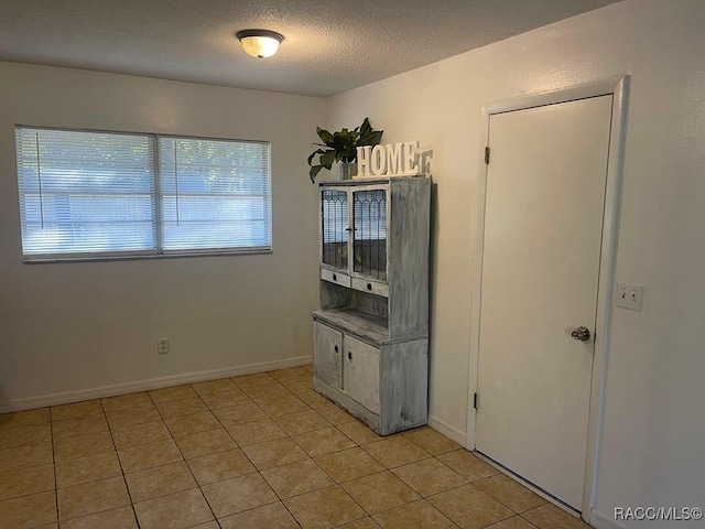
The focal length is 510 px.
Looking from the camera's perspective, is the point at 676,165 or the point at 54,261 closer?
the point at 676,165

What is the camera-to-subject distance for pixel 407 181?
3281 millimetres

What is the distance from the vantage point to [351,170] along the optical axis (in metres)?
4.35

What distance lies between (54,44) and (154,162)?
1.15 metres

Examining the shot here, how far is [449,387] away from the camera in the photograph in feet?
11.1

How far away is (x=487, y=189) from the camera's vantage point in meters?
2.99

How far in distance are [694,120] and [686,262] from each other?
57cm

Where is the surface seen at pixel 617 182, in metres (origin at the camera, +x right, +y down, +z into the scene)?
(1.20, -0.37, 2.30)

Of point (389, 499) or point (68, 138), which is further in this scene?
point (68, 138)

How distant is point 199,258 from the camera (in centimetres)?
432

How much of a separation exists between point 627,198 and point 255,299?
3194mm

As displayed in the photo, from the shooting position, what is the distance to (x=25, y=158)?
365 centimetres

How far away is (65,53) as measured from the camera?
329 cm

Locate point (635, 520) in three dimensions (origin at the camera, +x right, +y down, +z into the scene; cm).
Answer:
(127, 115, 229)

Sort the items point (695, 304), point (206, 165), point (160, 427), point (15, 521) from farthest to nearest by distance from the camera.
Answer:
point (206, 165)
point (160, 427)
point (15, 521)
point (695, 304)

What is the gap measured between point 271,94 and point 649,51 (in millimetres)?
3085

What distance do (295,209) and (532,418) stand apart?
2.78 metres

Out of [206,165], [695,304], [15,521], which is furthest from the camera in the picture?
[206,165]

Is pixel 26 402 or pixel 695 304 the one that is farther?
pixel 26 402

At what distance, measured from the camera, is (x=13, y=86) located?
11.6 feet

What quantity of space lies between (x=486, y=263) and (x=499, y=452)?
1.12 metres

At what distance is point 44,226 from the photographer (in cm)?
376

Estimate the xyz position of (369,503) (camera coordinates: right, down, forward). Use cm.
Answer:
(9, 124, 265)
